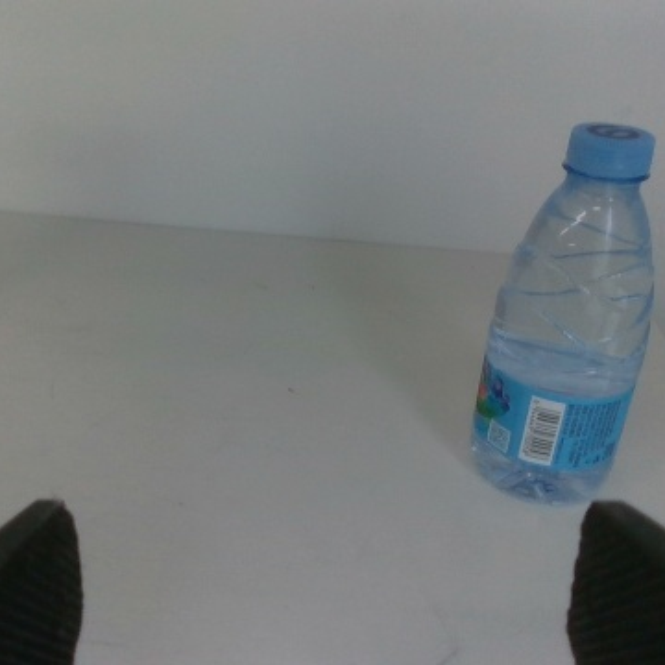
> To pick up the blue cap, how wide is it across?
3.0 cm
